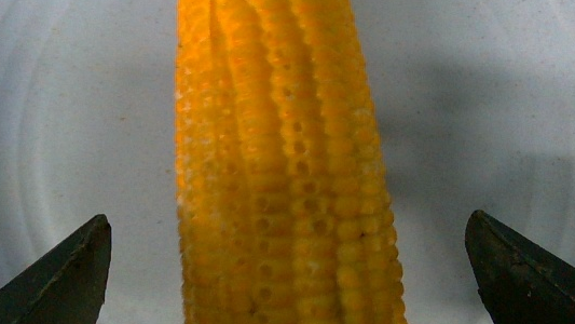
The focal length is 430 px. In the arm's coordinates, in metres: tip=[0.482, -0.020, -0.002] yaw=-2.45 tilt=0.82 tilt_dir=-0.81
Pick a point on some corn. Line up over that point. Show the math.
Corn: pixel (278, 133)
Where the gripper would land: (285, 224)
Offset right in the image ≈ -0.001 m
Offset up in the image ≈ 0.015 m
Image right, in the arm's axes = (cos(yaw), sin(yaw)) = (cos(-2.45), sin(-2.45)) = (-0.770, -0.638)
Image up, in the arm's axes = (-sin(yaw), cos(yaw)) = (0.638, -0.770)
Move = offset right × image right + offset up × image up = -0.001 × (-0.770, -0.638) + 0.015 × (0.638, -0.770) = (0.010, -0.011) m
Target = tip + move = (0.482, -0.020) + (0.010, -0.011) = (0.492, -0.031) m
Length of the move = √(0.010² + (-0.011)²) = 0.015 m
Lined up already (within 0.02 m)? 0.015 < 0.02, so yes
